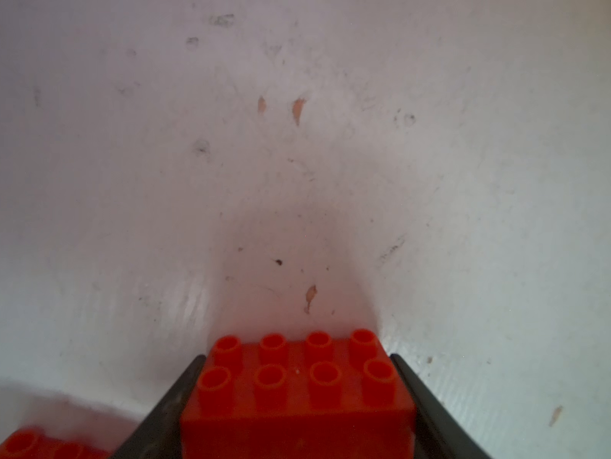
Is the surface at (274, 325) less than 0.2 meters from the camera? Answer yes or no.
Yes.
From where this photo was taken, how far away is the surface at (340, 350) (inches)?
Around 3.7 inches.
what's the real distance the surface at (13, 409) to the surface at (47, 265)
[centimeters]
Around 5.5 centimeters.
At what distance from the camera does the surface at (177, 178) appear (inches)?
Around 3.4 inches.
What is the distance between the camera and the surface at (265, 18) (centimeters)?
Around 8.1 centimeters.
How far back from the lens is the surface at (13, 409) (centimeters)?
Around 9.3 centimeters.
